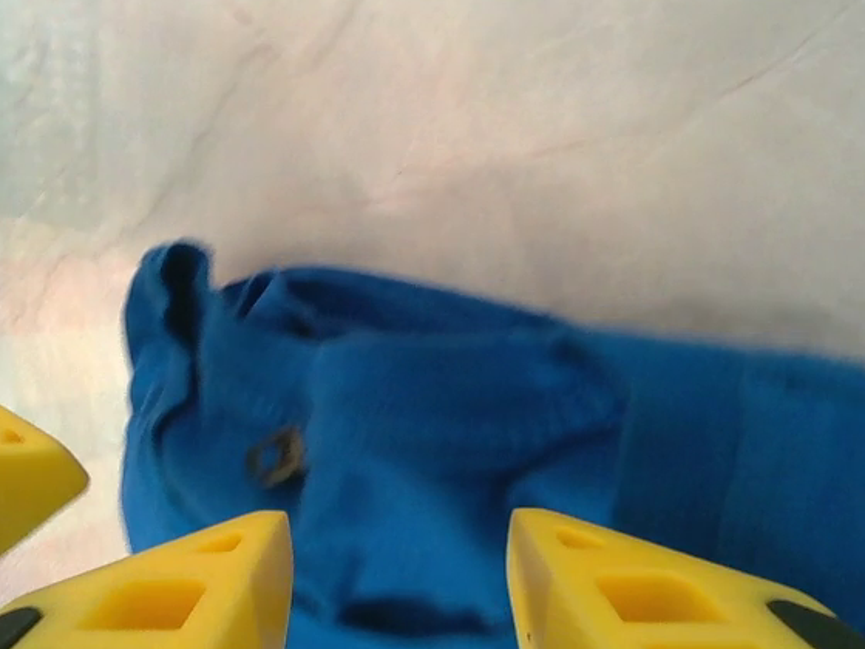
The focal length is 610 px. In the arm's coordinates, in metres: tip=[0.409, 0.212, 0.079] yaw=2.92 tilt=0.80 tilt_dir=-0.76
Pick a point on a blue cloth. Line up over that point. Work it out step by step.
Blue cloth: pixel (448, 410)
Spot straight below the gripper: (518, 477)
Gap right in the image ≈ -0.014 m
Gap up in the image ≈ 0.012 m
Image right, in the arm's axes = (cos(yaw), sin(yaw)) = (cos(2.92), sin(2.92)) = (-0.976, 0.220)
Image up, in the arm's axes = (-sin(yaw), cos(yaw)) = (-0.220, -0.976)
Move = gap right × image right + gap up × image up = -0.014 × (-0.976, 0.220) + 0.012 × (-0.220, -0.976) = (0.011, -0.015) m
New position = tip + move = (0.409, 0.212) + (0.011, -0.015) = (0.420, 0.197) m
Distance to move = √(0.011² + (-0.015)²) = 0.019 m
Lined up before the move (within 0.02 m)? 0.019 < 0.02, so yes
